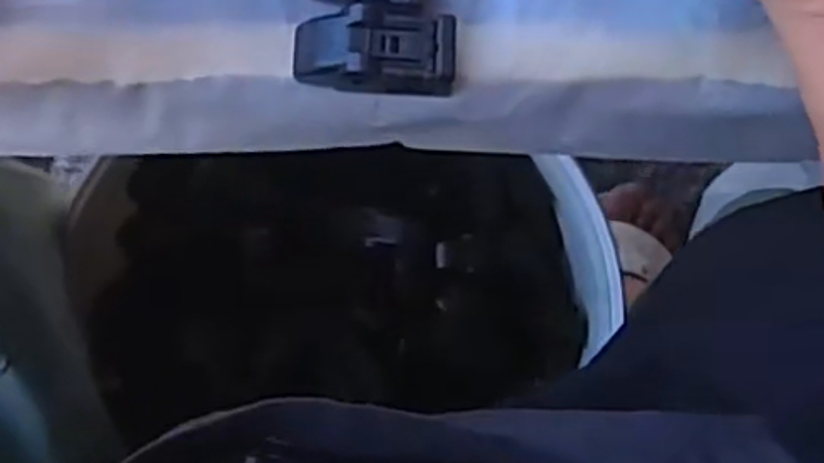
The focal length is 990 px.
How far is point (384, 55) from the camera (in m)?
0.300
